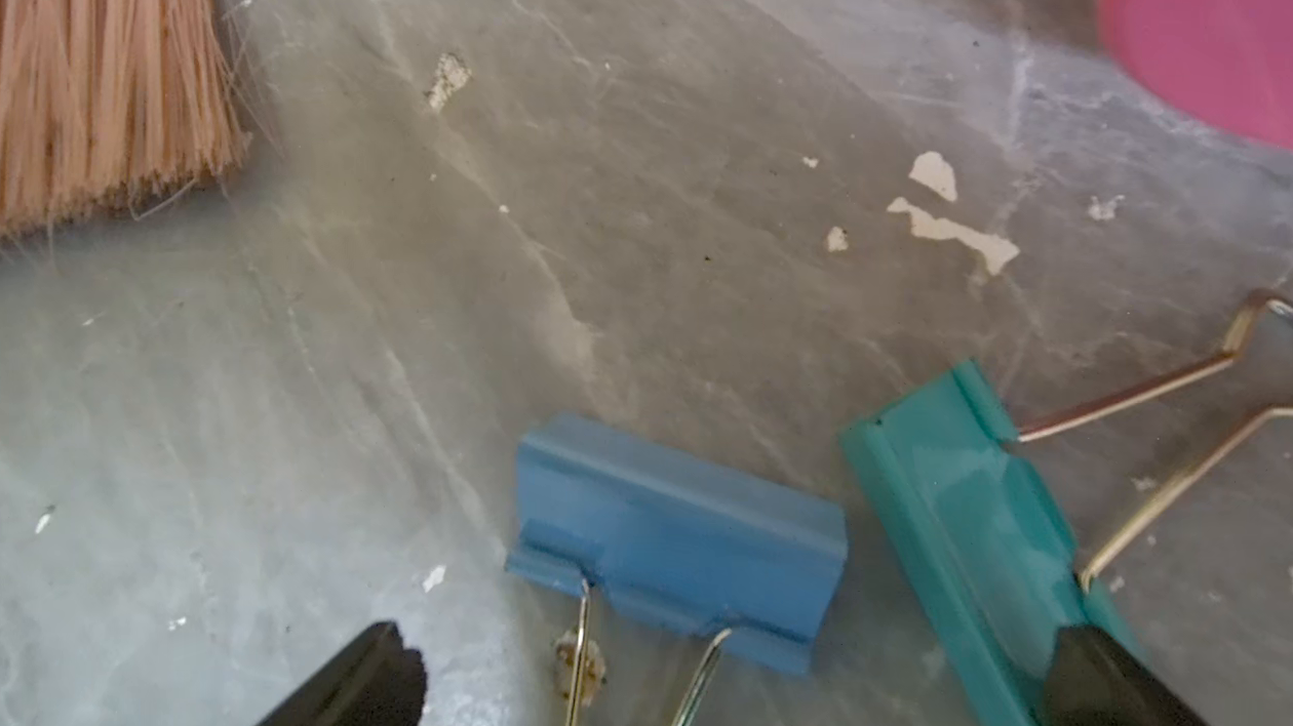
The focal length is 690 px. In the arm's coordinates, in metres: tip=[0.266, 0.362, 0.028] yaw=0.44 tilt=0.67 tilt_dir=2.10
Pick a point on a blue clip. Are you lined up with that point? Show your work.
Blue clip: at (672, 577)
Where the gripper would land if it went straight down: (729, 631)
Offset right in the picture: about -0.009 m
Offset up in the picture: about 0.007 m
Picture right, in the arm's axes = (cos(yaw), sin(yaw)) = (cos(0.44), sin(0.44)) = (0.905, 0.426)
Picture up, in the arm's axes = (-sin(yaw), cos(yaw)) = (-0.426, 0.905)
Move = offset right * picture right + offset up * picture up = -0.009 * (0.905, 0.426) + 0.007 * (-0.426, 0.905) = (-0.011, 0.003) m
Goal = tip + move = (0.266, 0.362) + (-0.011, 0.003) = (0.255, 0.365) m
Length of the move = sqrt((-0.011)^2 + 0.003^2) = 0.011 m
Lined up (within 0.02 m)? 0.011 < 0.02, so yes
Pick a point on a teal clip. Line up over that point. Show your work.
Teal clip: at (972, 521)
Where the gripper would land if it went straight down: (729, 631)
Offset right in the picture: about 0.038 m
Offset up in the picture: about 0.017 m
Picture right, in the arm's axes = (cos(yaw), sin(yaw)) = (cos(0.44), sin(0.44)) = (0.905, 0.426)
Picture up, in the arm's axes = (-sin(yaw), cos(yaw)) = (-0.426, 0.905)
Move = offset right * picture right + offset up * picture up = 0.038 * (0.905, 0.426) + 0.017 * (-0.426, 0.905) = (0.027, 0.032) m
Goal = tip + move = (0.266, 0.362) + (0.027, 0.032) = (0.293, 0.394) m
Length of the move = sqrt(0.027^2 + 0.032^2) = 0.042 m
Lined up to begin with (within 0.02 m)? 0.042 >= 0.02, so no
